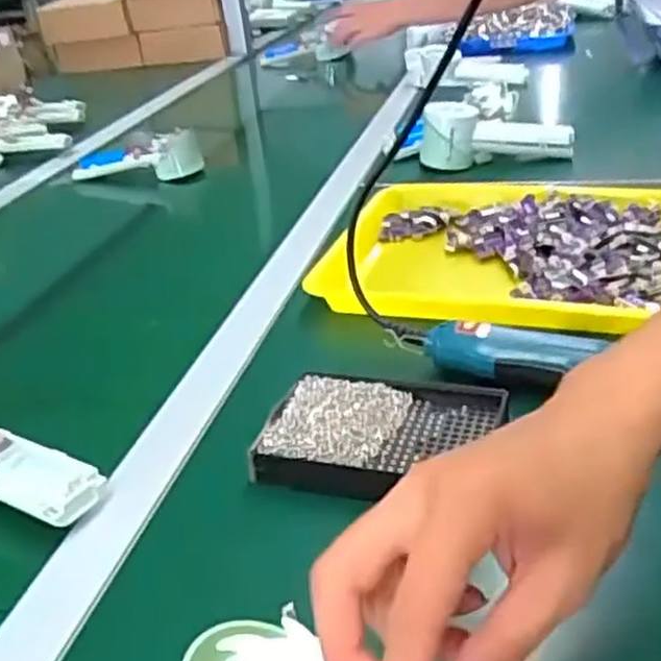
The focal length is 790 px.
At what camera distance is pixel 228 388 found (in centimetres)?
57.5

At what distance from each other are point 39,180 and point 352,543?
94.9cm

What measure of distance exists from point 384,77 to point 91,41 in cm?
63.3

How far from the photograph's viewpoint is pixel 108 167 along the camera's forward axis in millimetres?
1035

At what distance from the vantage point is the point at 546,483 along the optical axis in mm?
274

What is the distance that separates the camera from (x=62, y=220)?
103.8 centimetres

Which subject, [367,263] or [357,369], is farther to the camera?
[367,263]

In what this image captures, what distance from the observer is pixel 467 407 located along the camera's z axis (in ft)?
1.59

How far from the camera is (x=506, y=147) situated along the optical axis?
0.91m

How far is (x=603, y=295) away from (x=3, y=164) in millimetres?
898

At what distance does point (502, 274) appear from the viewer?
672 mm

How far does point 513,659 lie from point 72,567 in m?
0.26

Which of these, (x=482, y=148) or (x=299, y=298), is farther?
(x=482, y=148)

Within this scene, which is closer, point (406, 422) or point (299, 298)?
point (406, 422)

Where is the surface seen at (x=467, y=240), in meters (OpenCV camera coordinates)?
(0.125, -0.082, 0.711)

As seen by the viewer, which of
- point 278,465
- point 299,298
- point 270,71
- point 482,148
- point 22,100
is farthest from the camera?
point 270,71

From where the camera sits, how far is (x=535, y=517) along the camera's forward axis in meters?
0.26

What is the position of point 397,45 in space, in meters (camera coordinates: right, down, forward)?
(0.144, -0.606, 1.672)

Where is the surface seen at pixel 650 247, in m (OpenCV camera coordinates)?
(0.268, -0.069, 0.651)

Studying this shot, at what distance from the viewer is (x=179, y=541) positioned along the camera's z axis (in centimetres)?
46.3

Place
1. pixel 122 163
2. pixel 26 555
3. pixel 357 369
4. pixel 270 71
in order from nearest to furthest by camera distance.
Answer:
pixel 26 555 → pixel 357 369 → pixel 122 163 → pixel 270 71

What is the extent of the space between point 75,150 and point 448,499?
1052mm

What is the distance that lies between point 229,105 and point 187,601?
4.751 feet
